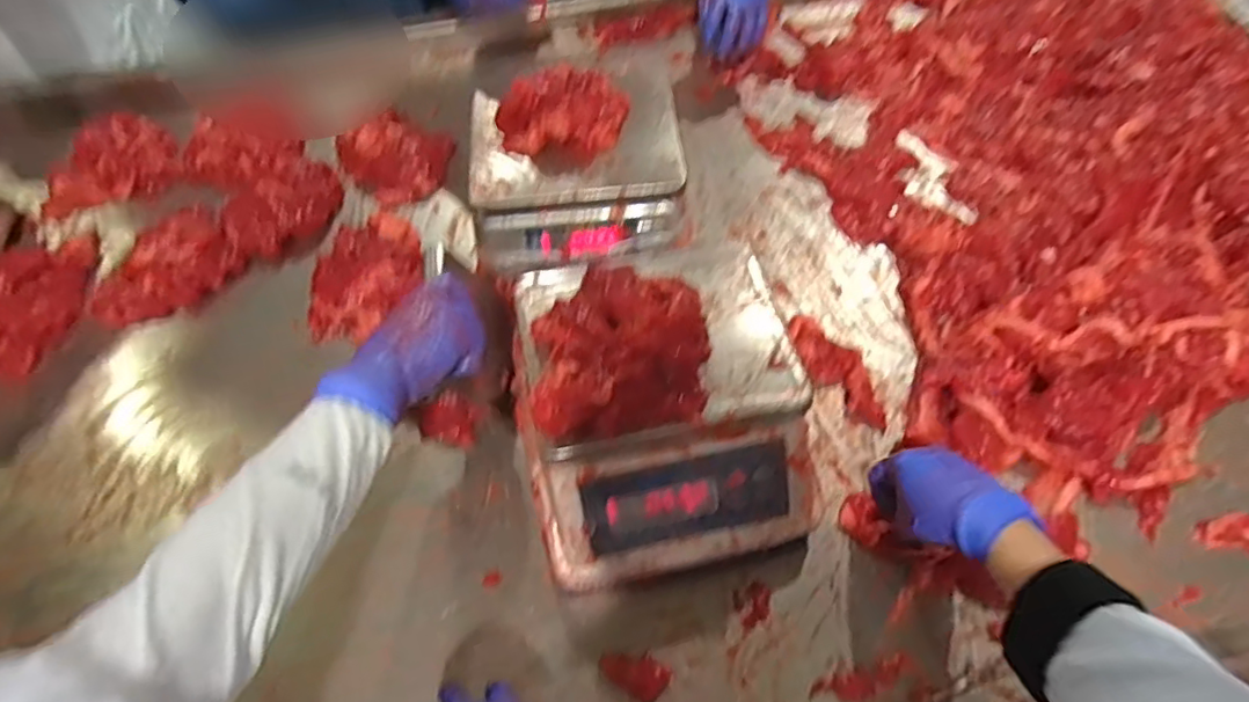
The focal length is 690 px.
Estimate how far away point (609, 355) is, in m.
0.49
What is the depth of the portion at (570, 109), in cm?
72.0
